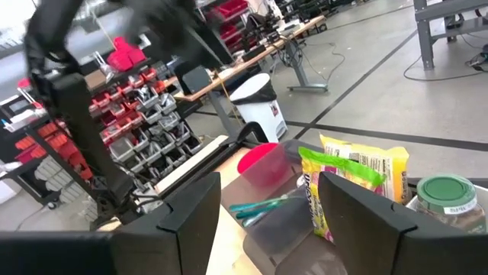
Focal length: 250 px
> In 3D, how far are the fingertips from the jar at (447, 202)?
Around 21.6 centimetres.
